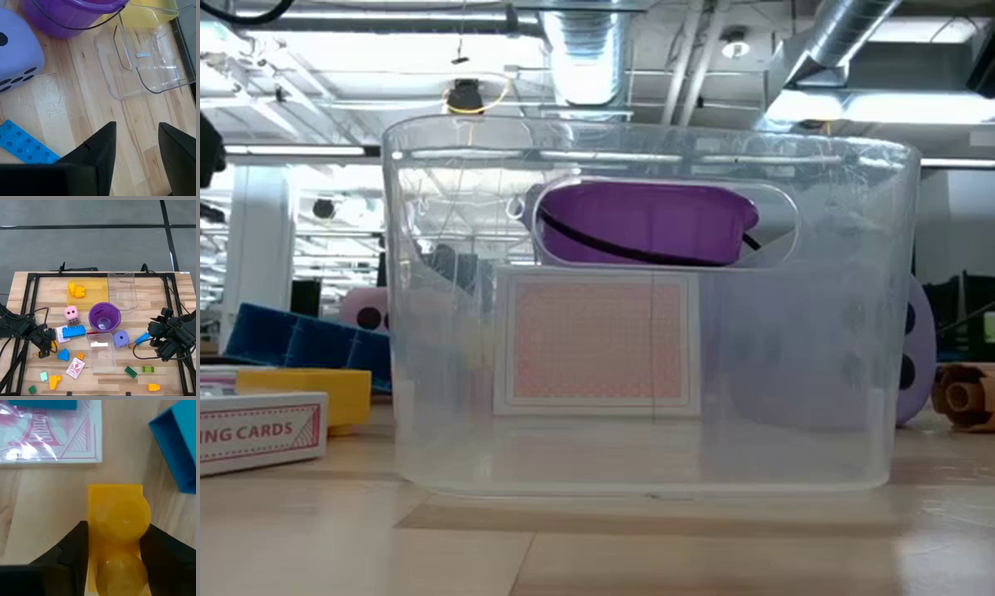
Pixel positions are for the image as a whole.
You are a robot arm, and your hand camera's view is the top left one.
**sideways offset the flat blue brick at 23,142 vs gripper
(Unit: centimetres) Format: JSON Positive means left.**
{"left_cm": 14.7}

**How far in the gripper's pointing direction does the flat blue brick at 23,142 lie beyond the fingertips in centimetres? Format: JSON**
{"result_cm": 11.2}

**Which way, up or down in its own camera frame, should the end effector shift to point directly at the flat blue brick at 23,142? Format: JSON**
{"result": "down"}

